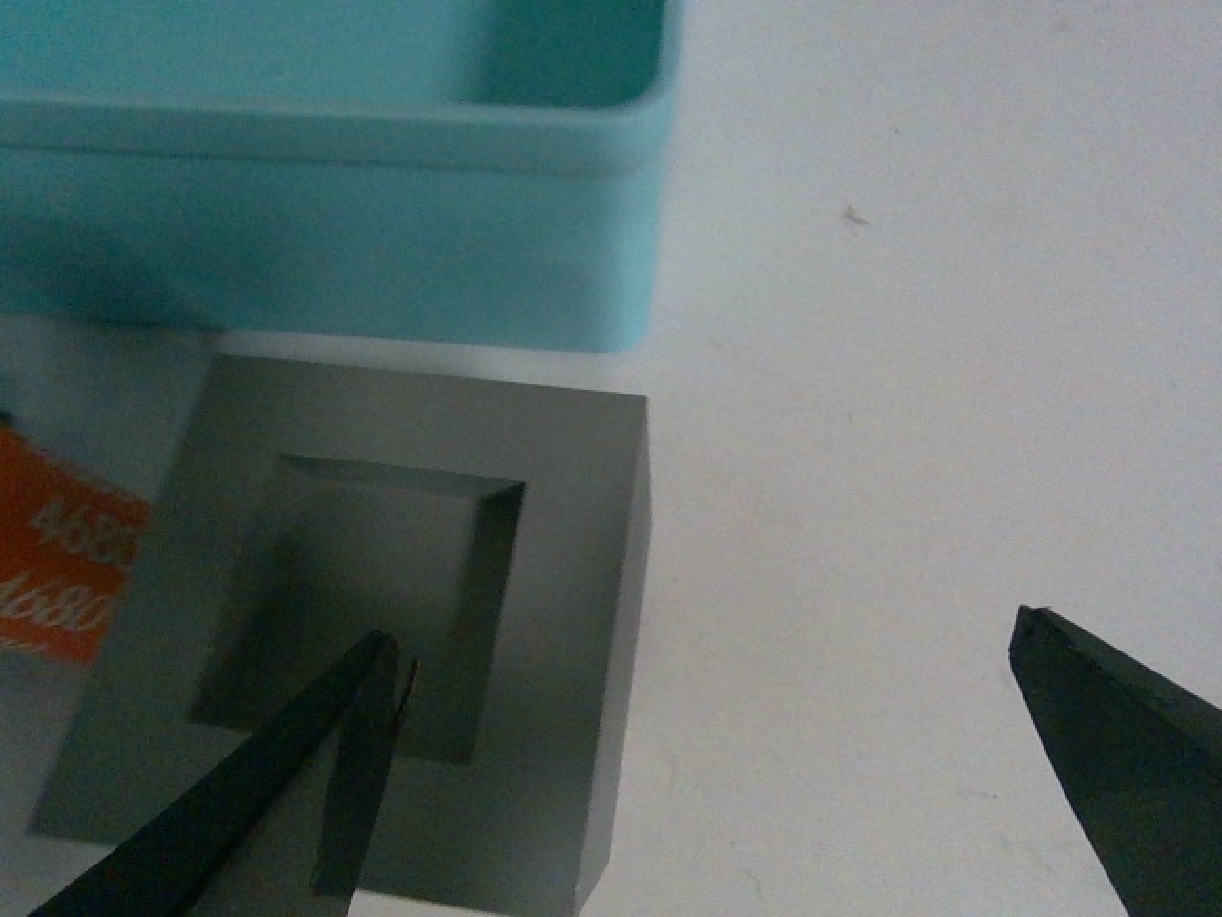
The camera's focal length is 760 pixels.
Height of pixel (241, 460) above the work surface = 7.6cm.
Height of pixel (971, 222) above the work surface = 0.0cm.
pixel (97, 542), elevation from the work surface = 4.1cm.
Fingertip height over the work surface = 10.5cm.
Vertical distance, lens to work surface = 20.7cm.
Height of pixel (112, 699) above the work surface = 7.7cm.
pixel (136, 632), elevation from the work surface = 7.7cm.
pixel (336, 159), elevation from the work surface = 9.0cm.
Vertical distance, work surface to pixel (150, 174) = 8.3cm.
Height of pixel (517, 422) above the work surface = 7.5cm.
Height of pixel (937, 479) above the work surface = 0.0cm.
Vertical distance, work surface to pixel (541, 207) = 7.8cm.
